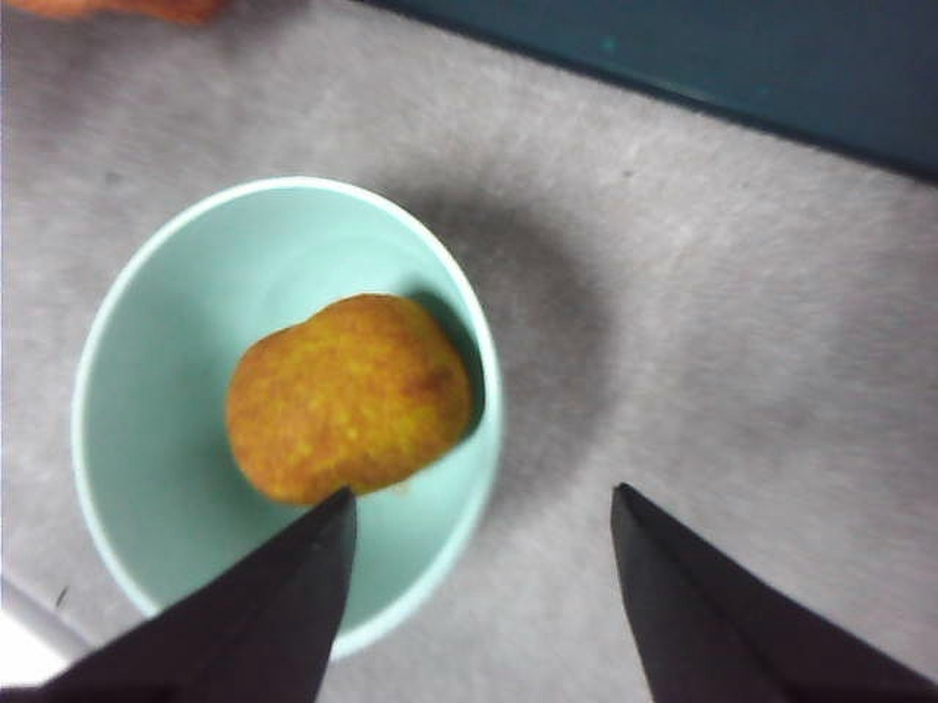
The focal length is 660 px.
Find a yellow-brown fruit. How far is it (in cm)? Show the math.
Location: (349, 394)
Opposite edges: (234, 458), (455, 348)
Size in the image = √((455 - 234)² + (458 - 348)²) = 247 px
Actual size ≈ 6.9 cm
Distance from the camera = focal length × actual size / size in the image = 660 × 6.9 / 247 = 18.4 cm
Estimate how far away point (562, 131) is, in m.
0.21
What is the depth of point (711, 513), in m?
0.19
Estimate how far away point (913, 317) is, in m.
0.18
